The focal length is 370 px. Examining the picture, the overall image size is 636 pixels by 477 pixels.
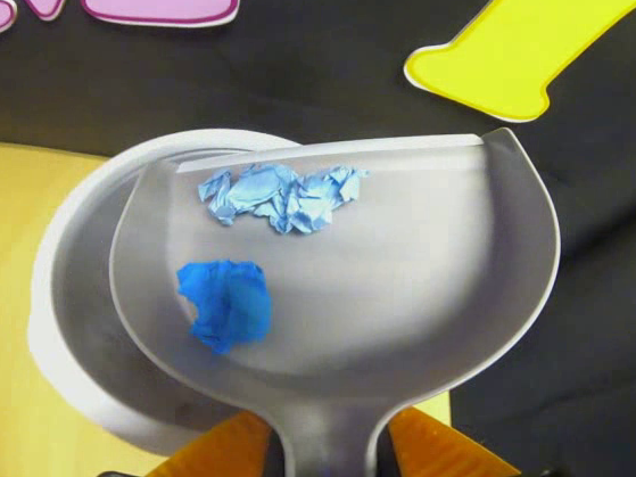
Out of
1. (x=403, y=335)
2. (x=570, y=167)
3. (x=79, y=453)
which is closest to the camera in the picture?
(x=403, y=335)

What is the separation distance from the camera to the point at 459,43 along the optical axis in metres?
0.252

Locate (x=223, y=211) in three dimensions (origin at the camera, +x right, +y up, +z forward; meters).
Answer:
(-0.052, 0.017, 0.197)

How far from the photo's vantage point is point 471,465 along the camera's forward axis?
0.268 ft

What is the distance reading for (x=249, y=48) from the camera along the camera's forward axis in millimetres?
310

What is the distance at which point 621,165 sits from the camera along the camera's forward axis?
342mm

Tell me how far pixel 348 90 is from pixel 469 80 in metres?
0.124

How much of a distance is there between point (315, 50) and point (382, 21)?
2.97 inches

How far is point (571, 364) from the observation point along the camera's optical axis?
438mm

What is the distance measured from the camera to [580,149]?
340 mm

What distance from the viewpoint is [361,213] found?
0.631ft

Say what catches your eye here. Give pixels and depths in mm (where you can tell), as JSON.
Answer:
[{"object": "dustpan", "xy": [344, 279], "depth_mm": 182}, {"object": "white bin", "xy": [71, 323]}]

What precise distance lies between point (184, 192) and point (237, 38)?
20.8 centimetres

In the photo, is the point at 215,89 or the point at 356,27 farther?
the point at 215,89

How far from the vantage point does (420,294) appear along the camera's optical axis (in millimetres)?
172

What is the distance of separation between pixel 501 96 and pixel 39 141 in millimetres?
703

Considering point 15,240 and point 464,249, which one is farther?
point 15,240

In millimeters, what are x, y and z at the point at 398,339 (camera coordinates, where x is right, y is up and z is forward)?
(38, -54, 163)
